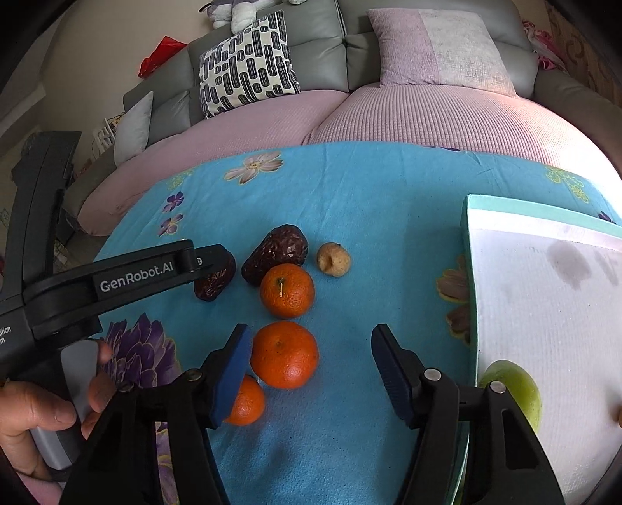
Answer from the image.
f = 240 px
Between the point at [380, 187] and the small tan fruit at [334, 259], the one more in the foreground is the small tan fruit at [334, 259].
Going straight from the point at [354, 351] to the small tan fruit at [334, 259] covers 62 millimeters.
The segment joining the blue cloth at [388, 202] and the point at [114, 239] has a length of 430 millimeters.
